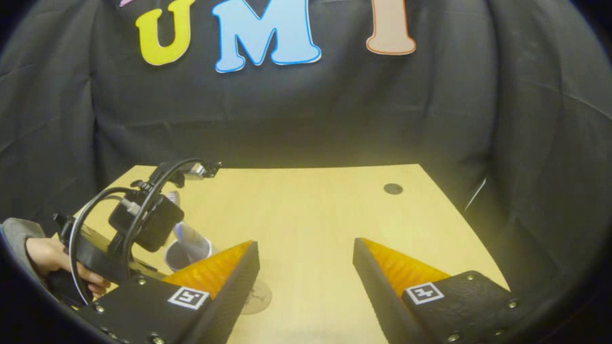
What depth would a depth sensor at the camera report for point 365,263, in m?

0.126

Camera-wise, point 433,167 or point 291,230, which is closer?

point 291,230

Depth-wise, point 209,92 or point 354,296: which comes first?

point 354,296

